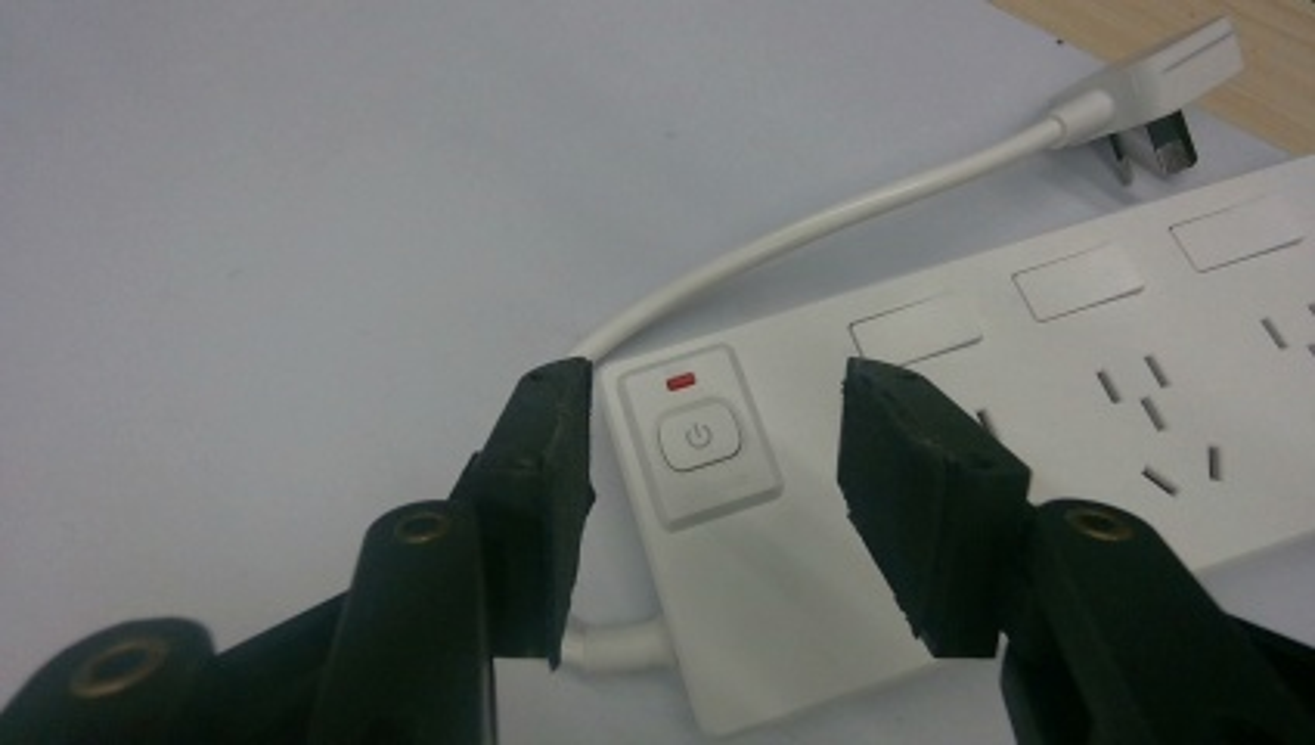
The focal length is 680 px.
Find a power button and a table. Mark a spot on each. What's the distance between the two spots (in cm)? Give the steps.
Power button: at (705, 436), depth: about 15.4 cm
Table: at (234, 187), depth: about 21.6 cm
Difference in the image plane: about 16.5 cm
Depth difference = 21.6 - 15.4 = 6.2 cm
Distance = sqrt(difference in the image plane^2 + depth difference^2) = sqrt(16.5^2 + 6.2^2) = 17.6 cm
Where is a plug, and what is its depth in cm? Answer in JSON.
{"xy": [1158, 94], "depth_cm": 17.5}
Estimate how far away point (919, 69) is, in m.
0.221
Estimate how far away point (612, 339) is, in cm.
18.1
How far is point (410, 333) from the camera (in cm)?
19.6
